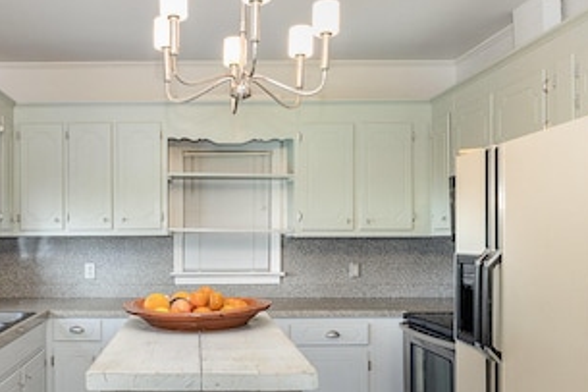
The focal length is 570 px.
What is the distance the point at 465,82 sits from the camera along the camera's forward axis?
12.1 ft

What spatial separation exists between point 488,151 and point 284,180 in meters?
2.01

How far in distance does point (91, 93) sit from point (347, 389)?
8.67 ft

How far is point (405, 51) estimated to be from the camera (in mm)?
4125

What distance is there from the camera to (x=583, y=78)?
2.69 m

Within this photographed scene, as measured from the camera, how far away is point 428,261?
4297 millimetres

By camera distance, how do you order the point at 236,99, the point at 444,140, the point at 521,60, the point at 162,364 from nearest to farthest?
1. the point at 162,364
2. the point at 236,99
3. the point at 521,60
4. the point at 444,140

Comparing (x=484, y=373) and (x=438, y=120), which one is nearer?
(x=484, y=373)

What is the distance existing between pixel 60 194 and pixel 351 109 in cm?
202

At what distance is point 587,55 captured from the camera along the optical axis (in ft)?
8.76

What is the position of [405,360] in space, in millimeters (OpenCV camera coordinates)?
(648, 1001, 3601)

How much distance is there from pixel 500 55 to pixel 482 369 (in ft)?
7.49

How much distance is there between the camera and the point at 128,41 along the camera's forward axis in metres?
3.52

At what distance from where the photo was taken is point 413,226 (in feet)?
13.1

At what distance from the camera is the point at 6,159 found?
3444mm

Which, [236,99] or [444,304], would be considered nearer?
[236,99]

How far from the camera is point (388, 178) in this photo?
3999mm

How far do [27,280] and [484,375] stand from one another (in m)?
3.03

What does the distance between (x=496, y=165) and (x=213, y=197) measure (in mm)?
2256

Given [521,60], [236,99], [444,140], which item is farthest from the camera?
[444,140]

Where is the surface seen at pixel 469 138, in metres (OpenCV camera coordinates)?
(0.98, -0.32, 3.62)

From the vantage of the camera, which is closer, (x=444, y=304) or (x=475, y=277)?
(x=475, y=277)

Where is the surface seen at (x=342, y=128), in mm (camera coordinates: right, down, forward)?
(286, -439, 3958)
